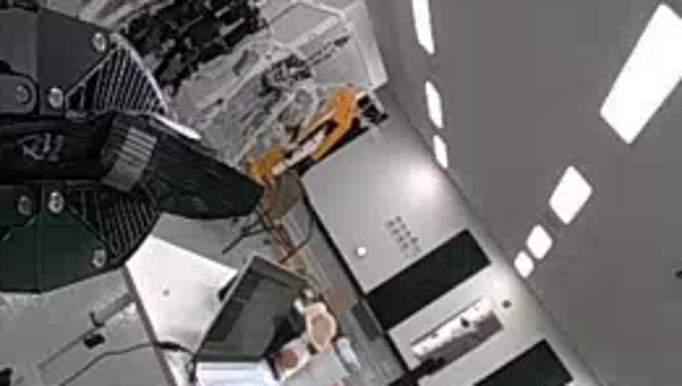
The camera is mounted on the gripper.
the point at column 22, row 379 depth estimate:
117.9 centimeters
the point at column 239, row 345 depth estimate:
121.7 centimeters
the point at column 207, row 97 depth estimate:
515.3 centimeters
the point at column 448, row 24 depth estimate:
537.6 centimeters
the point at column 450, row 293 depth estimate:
887.2 centimeters
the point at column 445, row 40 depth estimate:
571.2 centimeters
